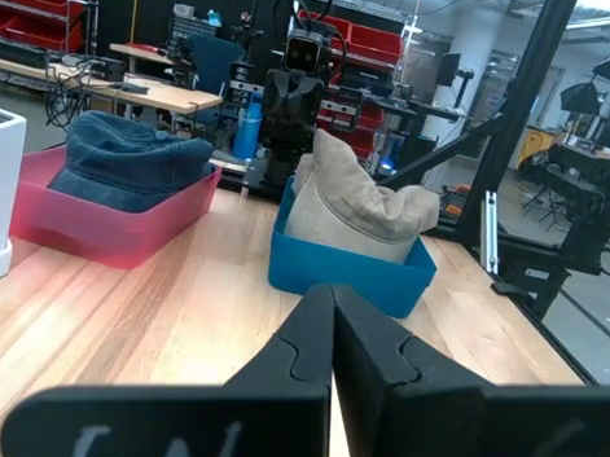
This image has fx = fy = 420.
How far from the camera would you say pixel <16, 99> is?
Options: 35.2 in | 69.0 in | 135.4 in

135.4 in

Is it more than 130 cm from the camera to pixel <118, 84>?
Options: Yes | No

Yes

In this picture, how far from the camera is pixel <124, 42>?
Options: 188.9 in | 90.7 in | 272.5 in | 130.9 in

188.9 in

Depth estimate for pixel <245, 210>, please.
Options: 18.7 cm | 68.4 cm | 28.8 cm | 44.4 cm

68.4 cm

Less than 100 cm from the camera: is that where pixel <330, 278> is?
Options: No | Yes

Yes

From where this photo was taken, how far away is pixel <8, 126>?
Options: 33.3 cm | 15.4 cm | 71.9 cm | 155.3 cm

33.3 cm

